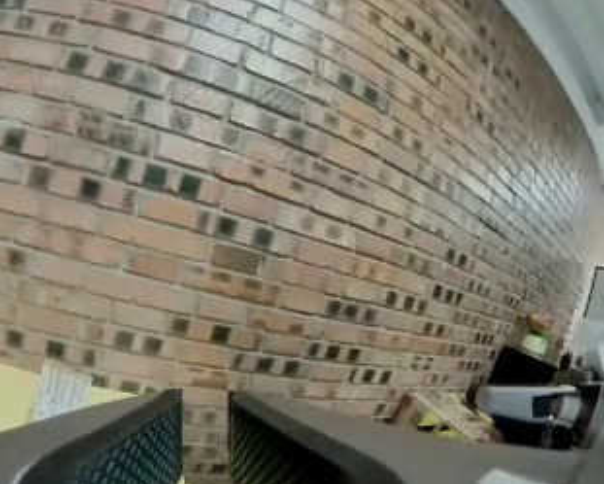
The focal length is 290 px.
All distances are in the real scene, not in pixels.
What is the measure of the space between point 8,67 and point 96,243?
42.6 centimetres

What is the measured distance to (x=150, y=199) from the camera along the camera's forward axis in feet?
1.713

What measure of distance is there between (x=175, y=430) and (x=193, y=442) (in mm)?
751

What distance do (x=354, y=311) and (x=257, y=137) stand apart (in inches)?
20.27

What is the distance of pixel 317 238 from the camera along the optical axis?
0.719m

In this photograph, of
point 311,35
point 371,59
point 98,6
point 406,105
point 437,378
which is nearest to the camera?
point 98,6

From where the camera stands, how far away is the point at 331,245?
0.741 meters

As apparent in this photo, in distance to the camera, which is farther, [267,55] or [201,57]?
[267,55]

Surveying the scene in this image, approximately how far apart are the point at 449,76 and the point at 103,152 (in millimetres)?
1020

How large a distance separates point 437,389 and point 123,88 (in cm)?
139.0

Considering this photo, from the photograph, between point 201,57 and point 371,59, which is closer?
point 201,57

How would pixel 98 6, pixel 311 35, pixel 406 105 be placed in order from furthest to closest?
pixel 406 105 → pixel 311 35 → pixel 98 6

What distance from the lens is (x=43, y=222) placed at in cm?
42.0

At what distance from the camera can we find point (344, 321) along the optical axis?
2.622ft

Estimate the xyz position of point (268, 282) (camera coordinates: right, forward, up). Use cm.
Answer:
(-7.4, 67.4, -9.4)

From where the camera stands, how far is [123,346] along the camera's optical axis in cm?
52.6

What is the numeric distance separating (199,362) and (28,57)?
0.778 m

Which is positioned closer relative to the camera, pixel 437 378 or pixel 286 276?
pixel 286 276

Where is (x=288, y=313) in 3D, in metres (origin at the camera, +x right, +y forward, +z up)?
(-0.029, 0.711, -0.175)

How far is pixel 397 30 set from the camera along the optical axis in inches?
30.49

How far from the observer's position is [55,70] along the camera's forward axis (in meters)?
0.393

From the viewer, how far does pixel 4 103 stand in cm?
34.8

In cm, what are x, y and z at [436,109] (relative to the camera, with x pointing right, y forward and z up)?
(41.7, 86.8, 38.9)
